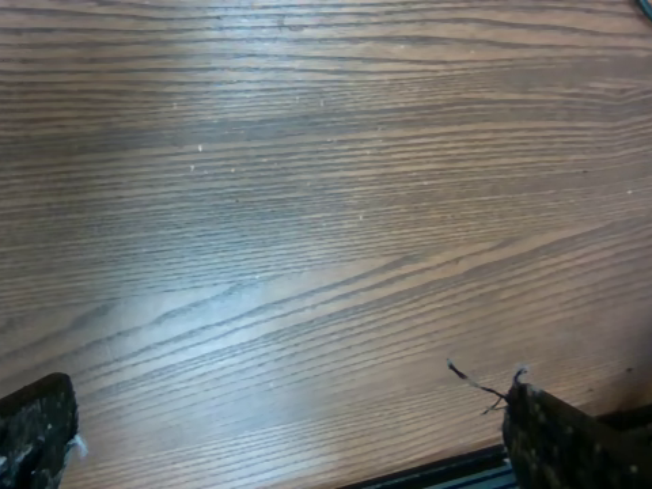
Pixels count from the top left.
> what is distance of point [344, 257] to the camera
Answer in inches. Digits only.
10.4
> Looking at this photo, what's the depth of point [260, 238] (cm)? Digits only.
24.3
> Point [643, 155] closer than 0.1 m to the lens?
no
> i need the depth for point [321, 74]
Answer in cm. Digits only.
21.6
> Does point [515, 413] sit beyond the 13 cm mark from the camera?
no
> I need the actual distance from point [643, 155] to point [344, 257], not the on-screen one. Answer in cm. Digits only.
21.1
